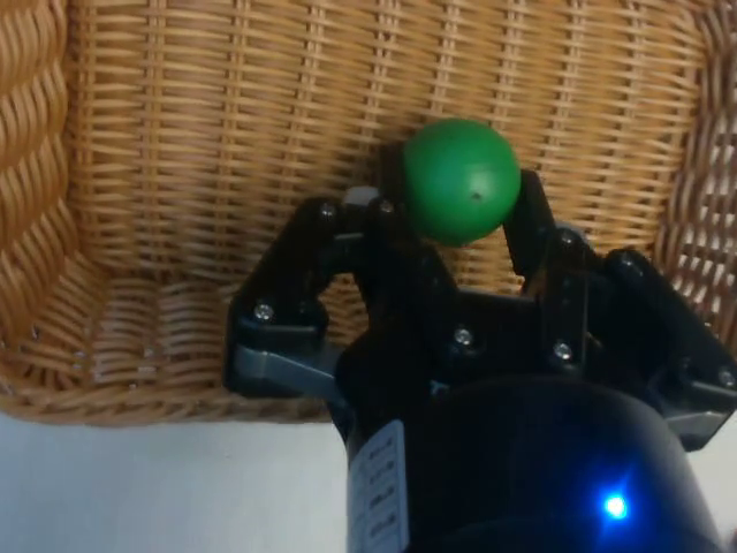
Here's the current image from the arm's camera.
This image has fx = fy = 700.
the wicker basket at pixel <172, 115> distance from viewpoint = 24.6 cm.
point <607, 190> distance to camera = 29.6 cm.
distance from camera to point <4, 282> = 21.9 cm.
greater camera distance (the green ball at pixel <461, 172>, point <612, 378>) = The green ball at pixel <461, 172>.
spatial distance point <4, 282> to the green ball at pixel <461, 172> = 14.5 cm.
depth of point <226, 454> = 31.2 cm.
